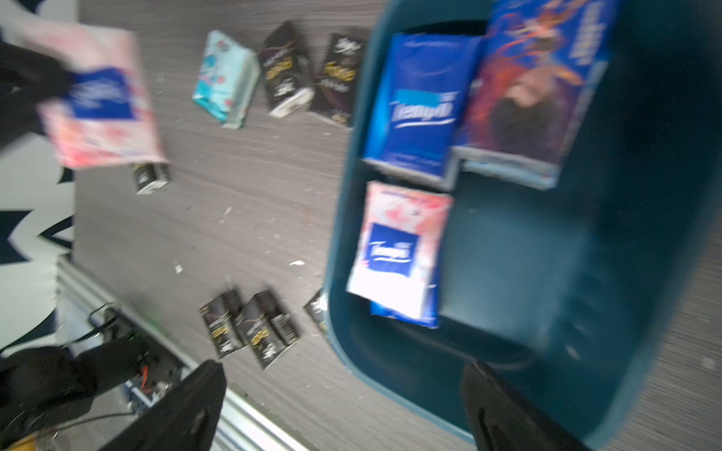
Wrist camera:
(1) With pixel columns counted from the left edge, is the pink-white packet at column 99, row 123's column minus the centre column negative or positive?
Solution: negative
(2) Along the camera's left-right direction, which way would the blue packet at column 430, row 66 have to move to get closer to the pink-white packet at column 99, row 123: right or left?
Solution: left
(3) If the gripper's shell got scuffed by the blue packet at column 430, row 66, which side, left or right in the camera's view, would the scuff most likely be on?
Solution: right
